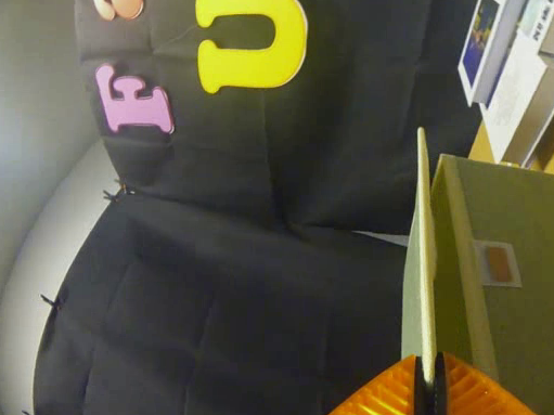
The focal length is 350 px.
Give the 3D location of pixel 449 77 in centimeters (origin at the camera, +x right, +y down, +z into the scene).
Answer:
(36.0, -34.6, 68.5)

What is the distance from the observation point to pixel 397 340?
2.725ft

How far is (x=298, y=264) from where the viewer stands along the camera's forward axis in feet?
3.391

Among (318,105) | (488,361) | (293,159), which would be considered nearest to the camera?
(488,361)

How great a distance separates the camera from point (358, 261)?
3.370 feet

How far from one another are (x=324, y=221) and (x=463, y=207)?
941 millimetres

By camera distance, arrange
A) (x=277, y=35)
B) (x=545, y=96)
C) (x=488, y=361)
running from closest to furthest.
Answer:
(x=488, y=361), (x=545, y=96), (x=277, y=35)

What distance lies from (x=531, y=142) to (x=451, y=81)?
0.449m

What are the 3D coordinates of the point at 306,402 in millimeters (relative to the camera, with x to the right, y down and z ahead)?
(21, 519, 731)

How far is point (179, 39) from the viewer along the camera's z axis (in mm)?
858

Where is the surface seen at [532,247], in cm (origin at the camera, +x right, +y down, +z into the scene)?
(17.2, 3.2, 19.6)

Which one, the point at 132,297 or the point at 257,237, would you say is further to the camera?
the point at 257,237

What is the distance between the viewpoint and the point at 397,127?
32.84 inches

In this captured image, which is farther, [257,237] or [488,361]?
[257,237]

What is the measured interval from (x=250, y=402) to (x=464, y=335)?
2.459 ft

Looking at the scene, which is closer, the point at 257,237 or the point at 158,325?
the point at 158,325

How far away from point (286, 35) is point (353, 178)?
495mm

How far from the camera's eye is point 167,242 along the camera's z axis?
3.654ft

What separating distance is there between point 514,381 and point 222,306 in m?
0.881

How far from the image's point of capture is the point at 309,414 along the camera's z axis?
2.314 ft

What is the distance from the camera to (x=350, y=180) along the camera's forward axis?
1.014 m

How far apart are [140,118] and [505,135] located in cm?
110.0

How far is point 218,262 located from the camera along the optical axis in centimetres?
105.0
